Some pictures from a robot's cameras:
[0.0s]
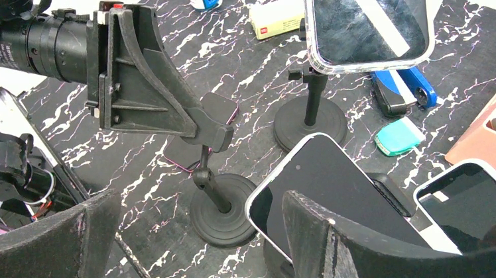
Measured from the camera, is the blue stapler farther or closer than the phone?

farther

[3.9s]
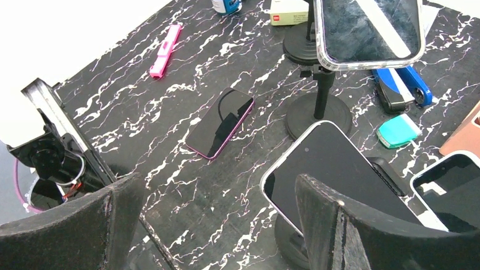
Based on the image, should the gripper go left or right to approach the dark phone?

right

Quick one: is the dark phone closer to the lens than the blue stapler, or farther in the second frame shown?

closer

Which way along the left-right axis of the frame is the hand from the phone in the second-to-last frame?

left

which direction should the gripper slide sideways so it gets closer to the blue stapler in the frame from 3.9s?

right

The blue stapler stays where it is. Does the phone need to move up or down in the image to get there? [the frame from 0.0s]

up

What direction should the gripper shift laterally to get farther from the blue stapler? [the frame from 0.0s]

left

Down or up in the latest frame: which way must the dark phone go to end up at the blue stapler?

up

